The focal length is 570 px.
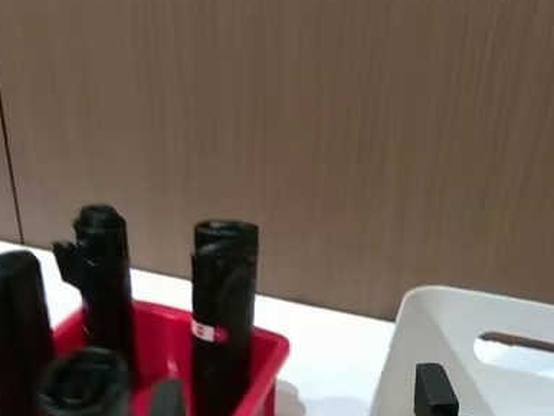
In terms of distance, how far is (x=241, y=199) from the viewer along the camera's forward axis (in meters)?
0.597

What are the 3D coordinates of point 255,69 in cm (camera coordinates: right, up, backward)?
(-2.0, 13.2, -54.1)

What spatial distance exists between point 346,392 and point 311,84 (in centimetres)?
27.9

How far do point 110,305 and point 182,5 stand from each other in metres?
0.292

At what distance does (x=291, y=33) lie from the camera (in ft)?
1.698

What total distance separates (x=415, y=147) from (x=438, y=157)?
0.075 ft

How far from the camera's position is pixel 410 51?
0.489 metres

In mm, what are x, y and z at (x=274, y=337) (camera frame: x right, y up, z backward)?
(-2, -101, -440)

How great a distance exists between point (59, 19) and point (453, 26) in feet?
1.292

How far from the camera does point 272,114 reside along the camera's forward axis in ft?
1.811

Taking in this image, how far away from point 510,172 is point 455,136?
0.058 metres

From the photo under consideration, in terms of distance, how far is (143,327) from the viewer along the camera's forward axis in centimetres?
47.1

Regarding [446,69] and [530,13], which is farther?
[446,69]

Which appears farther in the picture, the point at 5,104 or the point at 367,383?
the point at 5,104

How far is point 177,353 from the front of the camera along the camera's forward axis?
47.2cm

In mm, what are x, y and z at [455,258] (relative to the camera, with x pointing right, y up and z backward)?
(173, -49, -546)

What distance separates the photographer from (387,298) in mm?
586

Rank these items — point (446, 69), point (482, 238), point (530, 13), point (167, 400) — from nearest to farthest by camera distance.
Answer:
point (167, 400)
point (530, 13)
point (446, 69)
point (482, 238)

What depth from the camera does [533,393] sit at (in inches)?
16.81

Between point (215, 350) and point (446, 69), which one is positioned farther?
point (446, 69)

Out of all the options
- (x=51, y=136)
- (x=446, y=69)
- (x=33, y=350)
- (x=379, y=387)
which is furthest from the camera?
(x=51, y=136)

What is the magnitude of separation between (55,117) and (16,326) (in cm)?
35.6

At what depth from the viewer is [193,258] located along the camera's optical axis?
389 millimetres
